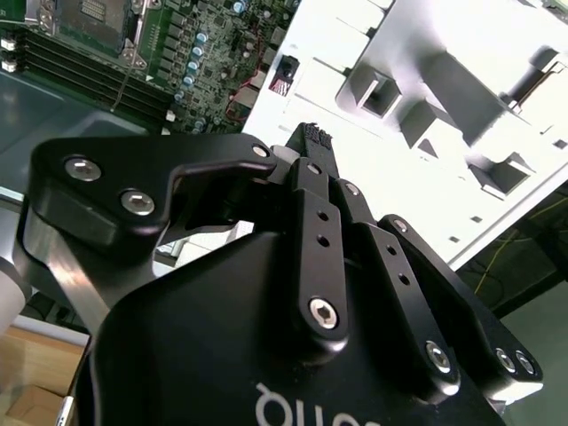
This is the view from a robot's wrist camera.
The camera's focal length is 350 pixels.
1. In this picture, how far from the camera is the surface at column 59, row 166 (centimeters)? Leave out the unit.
7.2
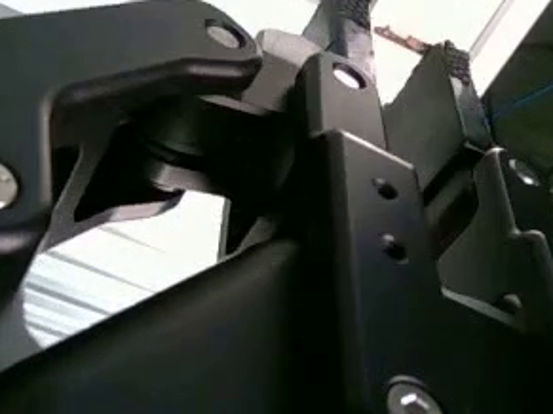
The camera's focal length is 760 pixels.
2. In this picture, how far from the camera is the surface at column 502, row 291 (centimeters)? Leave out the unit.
10.8
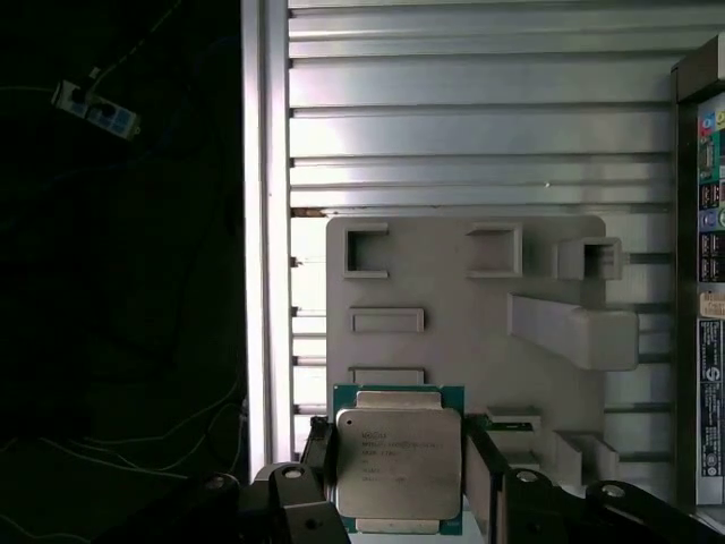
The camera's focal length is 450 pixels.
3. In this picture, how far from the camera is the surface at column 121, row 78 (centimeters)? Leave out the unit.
117.8
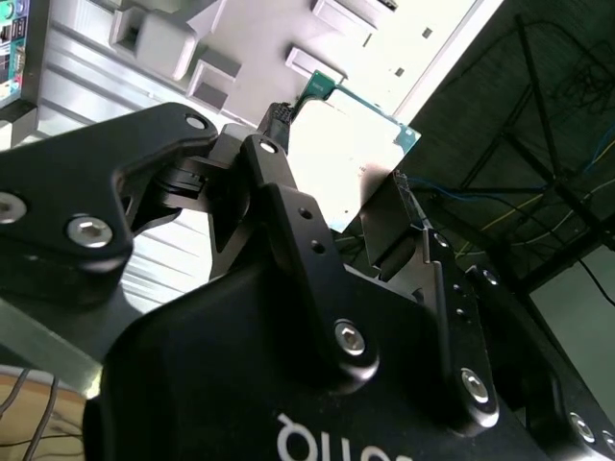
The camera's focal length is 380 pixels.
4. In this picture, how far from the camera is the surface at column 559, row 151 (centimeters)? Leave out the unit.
130.6
